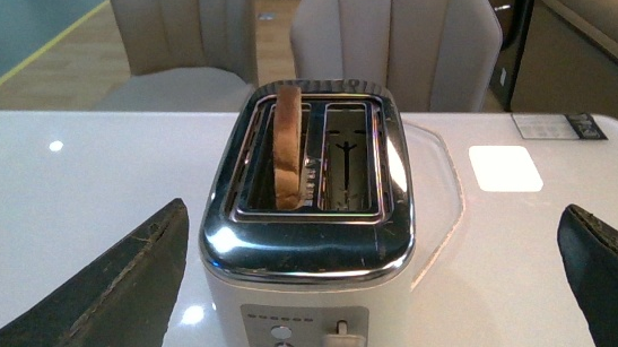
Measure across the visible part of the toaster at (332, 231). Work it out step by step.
Actual span ≈ 14.1 cm
Edge pixels: (200, 231), (414, 231)
Span in pixels = 414 - 200 = 214 px
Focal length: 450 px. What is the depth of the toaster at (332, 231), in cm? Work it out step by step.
Distance = focal length · actual span / span in pixels = 450 · 14.1 / 214 = 29.6 cm
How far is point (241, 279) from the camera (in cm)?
27.4
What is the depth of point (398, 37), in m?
1.153
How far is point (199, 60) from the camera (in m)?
1.496
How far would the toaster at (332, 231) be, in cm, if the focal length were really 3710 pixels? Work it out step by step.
Distance = focal length · actual span / span in pixels = 3710 · 14.1 / 214 = 244.4 cm
